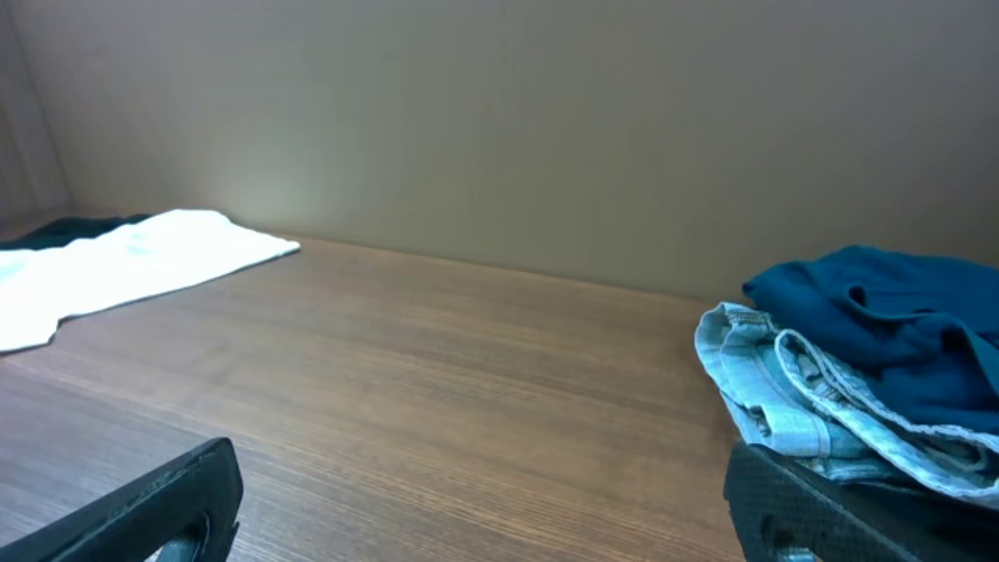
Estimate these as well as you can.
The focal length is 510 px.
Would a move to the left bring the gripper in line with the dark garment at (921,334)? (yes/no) no
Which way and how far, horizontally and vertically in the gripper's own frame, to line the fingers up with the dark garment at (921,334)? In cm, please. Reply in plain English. The alignment correction needed for the dark garment at (921,334) in the gripper's own frame is 26.3 cm right and 8.9 cm down.
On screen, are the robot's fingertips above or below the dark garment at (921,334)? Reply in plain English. In the frame, the robot's fingertips are below the dark garment at (921,334).
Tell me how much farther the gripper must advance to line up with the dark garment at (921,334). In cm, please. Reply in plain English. The remaining forward travel before the fingers are even with the dark garment at (921,334) is 19.8 cm.
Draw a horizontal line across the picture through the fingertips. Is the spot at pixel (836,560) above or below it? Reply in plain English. In the picture, the spot at pixel (836,560) is below the fingertips.
